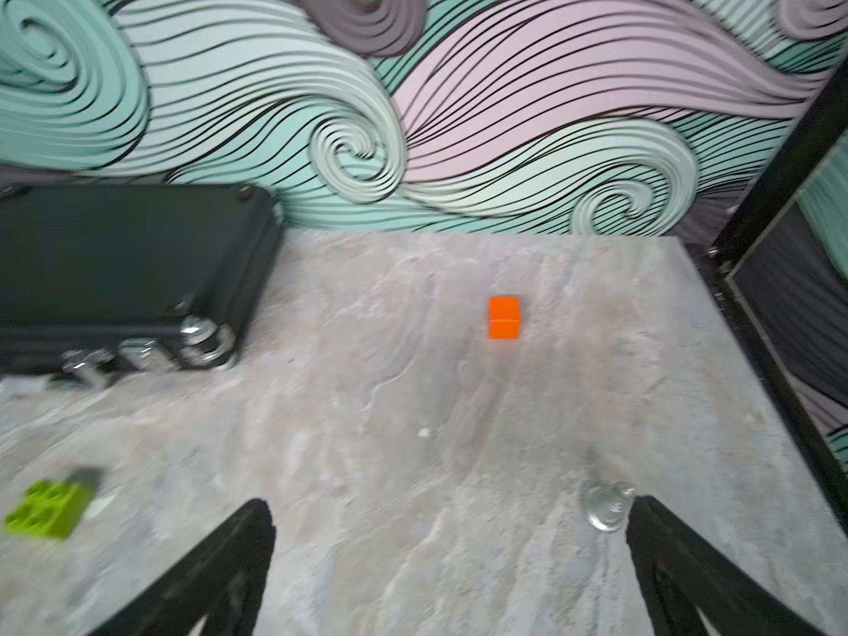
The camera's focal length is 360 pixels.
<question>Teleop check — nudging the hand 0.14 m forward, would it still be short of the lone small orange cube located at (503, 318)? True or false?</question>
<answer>true</answer>
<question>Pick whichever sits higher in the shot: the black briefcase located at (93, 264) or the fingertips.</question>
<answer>the black briefcase located at (93, 264)</answer>
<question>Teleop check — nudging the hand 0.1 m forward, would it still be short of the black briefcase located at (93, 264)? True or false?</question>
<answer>true</answer>
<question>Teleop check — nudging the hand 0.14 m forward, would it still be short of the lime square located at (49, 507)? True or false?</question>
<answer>false</answer>
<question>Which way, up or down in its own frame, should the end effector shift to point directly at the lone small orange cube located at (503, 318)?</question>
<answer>down</answer>
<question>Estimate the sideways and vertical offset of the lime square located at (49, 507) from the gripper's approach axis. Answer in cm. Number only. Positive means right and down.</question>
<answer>-27.6, 13.5</answer>
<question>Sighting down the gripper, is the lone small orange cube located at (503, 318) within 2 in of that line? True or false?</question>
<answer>false</answer>
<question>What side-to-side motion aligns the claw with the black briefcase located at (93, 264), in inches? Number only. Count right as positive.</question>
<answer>-12.7</answer>
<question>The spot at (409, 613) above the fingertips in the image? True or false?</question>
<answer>false</answer>
